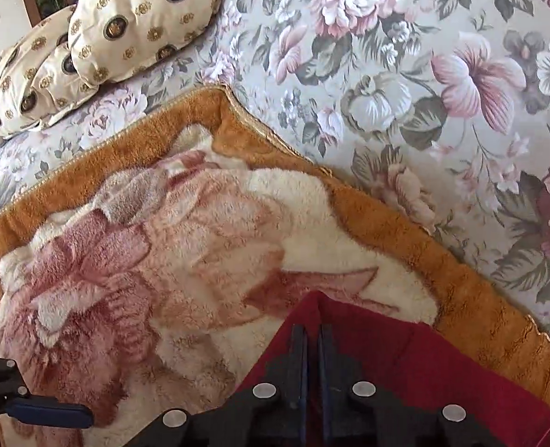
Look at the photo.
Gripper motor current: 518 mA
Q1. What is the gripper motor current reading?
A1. The gripper motor current is 518 mA.

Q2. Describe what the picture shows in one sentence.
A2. A dark gripper is held over a red cloth on a plush floral blanket with an orange-brown border, which lies on flower-printed fabric near a patterned cushion.

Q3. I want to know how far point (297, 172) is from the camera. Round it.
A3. 24 cm

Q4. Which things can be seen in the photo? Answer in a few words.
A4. Plush blanket, floral fabric, patterned cushion, red cloth, gripper

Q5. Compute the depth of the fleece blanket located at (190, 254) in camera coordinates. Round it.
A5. 22 cm

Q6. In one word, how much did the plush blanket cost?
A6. Unknown

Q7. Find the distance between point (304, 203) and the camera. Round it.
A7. 23 cm

